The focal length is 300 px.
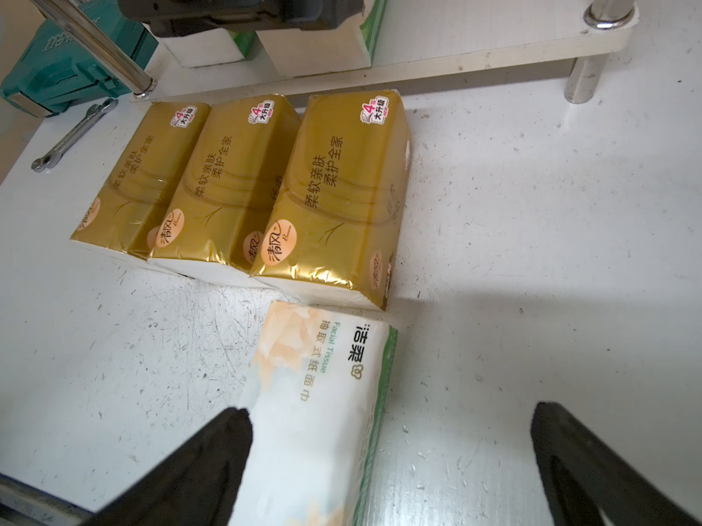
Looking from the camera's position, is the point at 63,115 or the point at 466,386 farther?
the point at 63,115

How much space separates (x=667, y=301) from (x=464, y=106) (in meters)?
0.23

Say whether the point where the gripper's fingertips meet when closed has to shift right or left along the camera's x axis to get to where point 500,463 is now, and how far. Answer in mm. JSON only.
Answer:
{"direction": "right", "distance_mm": 87}

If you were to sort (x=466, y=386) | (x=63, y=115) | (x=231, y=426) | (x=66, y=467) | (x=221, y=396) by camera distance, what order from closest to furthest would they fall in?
(x=231, y=426) < (x=466, y=386) < (x=221, y=396) < (x=66, y=467) < (x=63, y=115)

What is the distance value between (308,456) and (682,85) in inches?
15.75

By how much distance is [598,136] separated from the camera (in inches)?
9.11

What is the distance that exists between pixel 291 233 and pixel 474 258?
0.481 ft

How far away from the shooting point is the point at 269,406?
19.6 centimetres

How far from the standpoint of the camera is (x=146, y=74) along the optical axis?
35.8 cm

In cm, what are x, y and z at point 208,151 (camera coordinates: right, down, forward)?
(-12.4, -9.3, 27.6)

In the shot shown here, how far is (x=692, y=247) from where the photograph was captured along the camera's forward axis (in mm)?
182

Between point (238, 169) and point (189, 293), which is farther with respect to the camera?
point (189, 293)

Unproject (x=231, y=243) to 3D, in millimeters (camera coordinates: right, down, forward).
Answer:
(-89, -15, 237)

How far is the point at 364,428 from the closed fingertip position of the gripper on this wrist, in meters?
0.10

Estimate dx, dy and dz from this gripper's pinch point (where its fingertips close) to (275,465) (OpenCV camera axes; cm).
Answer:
(-5.5, 6.3, 8.8)

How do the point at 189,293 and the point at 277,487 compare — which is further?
the point at 189,293

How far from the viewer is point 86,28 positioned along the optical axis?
31.1cm

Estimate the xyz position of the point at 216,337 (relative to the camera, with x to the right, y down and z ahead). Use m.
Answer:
(-0.125, 0.065, 0.298)

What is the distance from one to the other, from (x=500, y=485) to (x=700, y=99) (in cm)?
32.9

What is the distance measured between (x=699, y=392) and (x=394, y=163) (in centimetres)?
24.6

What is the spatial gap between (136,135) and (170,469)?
1.131 ft

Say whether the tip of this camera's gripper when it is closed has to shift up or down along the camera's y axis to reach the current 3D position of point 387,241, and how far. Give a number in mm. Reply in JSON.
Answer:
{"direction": "up", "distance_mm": 65}

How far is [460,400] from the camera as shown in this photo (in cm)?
20.5

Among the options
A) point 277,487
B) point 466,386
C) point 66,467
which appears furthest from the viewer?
point 66,467

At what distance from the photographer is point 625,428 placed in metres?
0.17

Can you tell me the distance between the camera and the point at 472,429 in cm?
19.7

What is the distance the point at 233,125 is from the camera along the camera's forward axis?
0.903 feet
